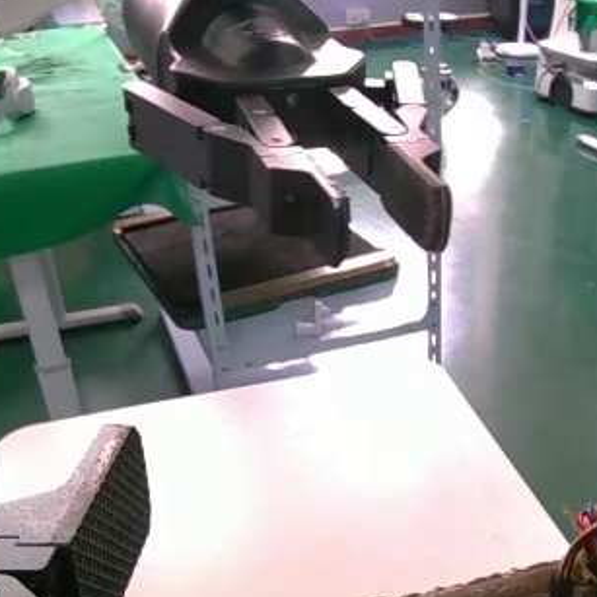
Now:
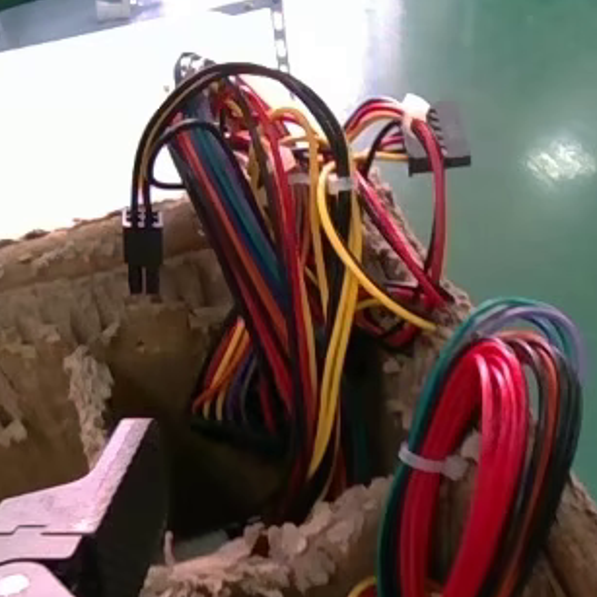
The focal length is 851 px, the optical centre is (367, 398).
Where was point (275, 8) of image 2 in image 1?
[433, 331]
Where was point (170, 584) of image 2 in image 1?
out of view
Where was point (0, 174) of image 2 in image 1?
[288, 479]
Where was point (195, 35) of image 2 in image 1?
[413, 375]
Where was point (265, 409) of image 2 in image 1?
out of view
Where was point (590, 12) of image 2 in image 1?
out of view
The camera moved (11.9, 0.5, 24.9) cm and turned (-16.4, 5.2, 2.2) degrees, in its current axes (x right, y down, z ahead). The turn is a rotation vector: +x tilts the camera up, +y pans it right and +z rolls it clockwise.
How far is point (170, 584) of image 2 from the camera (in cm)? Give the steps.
Match in image 1: out of view, so can't triangulate
Estimated depth ≈ 19.1 cm
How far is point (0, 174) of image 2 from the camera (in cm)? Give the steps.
Match in image 1: (288, 479)
Lens distortion: small
Corrected for the turn = (288, 479) rotated by (16.4, -5.2, -2.2) degrees = (206, 237)
Shift in x = 206 − 0 = 206 px
Pixels from centre = 206 − 367 = -161 px
Depth = (focal length × move right − pixels from centre × move ahead) / shift = (851 × 11.9 − (-161) × 24.9) / 206 = (10126.9 − (-4008.9)) / 206 = 14135.8 / 206 = 68.6 cm
